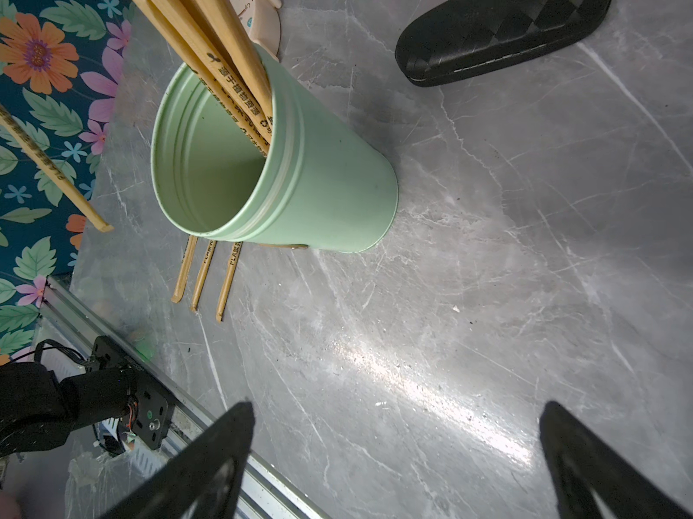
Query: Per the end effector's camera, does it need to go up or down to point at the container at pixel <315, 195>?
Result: up
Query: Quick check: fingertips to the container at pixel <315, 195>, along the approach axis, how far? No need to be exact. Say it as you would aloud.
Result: one hundred seven millimetres
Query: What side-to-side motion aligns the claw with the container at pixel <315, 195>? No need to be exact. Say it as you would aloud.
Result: left: forty-four millimetres
